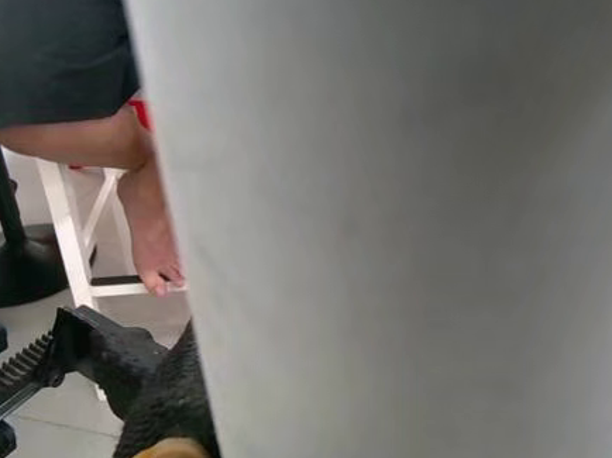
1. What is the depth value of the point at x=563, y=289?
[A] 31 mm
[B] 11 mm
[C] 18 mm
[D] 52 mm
[D]
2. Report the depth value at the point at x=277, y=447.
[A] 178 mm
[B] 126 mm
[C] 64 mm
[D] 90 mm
[C]
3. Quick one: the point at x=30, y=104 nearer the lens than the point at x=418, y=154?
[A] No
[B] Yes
[A]
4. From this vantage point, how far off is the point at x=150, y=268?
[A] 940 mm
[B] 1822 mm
[A]
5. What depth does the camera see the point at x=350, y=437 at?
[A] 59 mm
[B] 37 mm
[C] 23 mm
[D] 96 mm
[A]
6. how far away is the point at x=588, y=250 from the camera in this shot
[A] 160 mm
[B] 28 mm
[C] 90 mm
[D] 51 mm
[D]
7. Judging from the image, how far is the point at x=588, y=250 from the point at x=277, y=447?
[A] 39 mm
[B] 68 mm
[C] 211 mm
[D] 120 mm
[A]
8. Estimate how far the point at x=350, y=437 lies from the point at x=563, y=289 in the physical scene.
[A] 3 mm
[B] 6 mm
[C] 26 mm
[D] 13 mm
[C]
